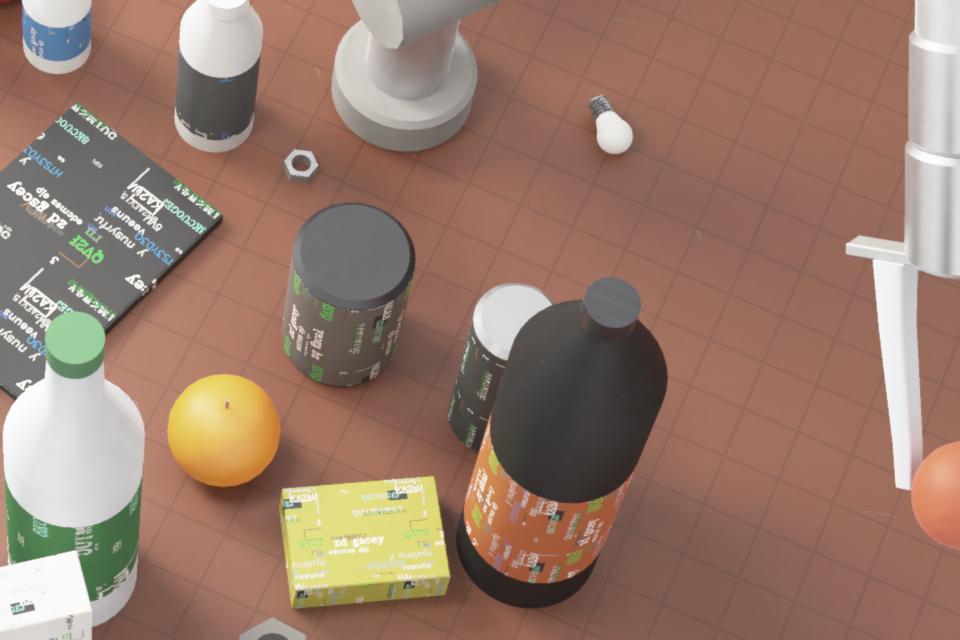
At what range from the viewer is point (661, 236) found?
1.862 metres

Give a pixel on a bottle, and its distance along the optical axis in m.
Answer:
(561, 446), 1.530 m

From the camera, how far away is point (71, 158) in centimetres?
182.1

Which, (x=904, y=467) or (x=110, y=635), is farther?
(x=110, y=635)

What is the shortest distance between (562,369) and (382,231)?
0.243 meters

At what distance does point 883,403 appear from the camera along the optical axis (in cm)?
182.5

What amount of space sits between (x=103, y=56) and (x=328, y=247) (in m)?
0.268

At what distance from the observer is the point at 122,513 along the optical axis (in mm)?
1564

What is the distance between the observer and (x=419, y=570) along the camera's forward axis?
66.74 inches

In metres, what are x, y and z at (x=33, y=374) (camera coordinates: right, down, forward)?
(-0.275, 0.034, 1.745)

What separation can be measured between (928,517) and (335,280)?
41.8 cm

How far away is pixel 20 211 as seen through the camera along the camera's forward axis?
1798 mm

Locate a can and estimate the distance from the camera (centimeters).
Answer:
[347,293], 168.6 centimeters

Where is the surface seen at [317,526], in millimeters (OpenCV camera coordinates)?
(-97, 124, 1700)

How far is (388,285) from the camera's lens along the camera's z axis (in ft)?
5.552

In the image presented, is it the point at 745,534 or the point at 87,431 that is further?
the point at 745,534

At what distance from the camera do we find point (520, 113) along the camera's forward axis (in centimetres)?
189.3

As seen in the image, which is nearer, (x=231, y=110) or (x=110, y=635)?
(x=110, y=635)

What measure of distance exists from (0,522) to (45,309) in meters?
0.143
